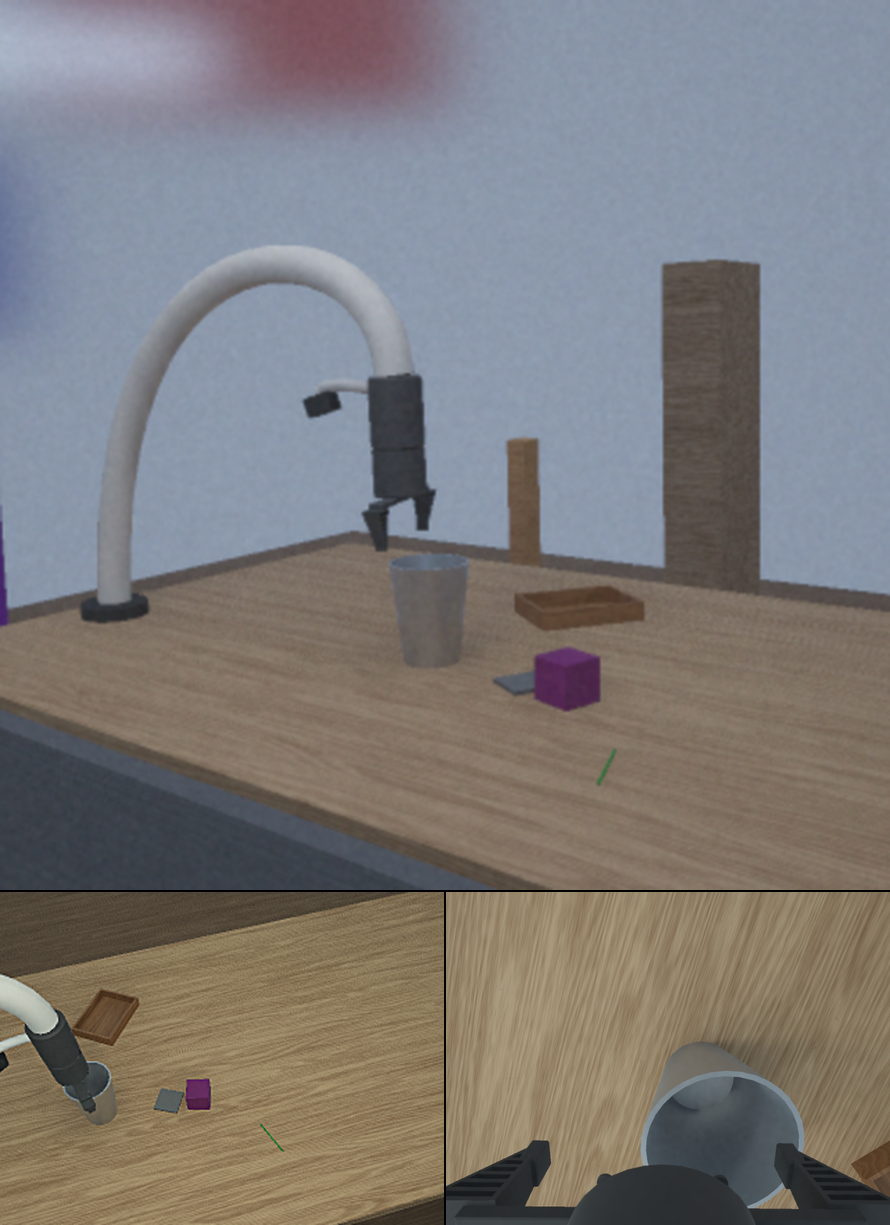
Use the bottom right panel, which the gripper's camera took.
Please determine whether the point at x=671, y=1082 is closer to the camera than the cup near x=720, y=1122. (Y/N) Y
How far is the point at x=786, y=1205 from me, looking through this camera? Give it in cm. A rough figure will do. approximately 34 centimeters
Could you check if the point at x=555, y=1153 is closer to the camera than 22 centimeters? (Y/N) N
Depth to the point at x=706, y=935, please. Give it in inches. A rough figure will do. approximately 10 inches
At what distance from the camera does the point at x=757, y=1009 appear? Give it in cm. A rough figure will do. approximately 28 centimeters
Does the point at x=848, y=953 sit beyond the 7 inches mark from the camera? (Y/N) Y
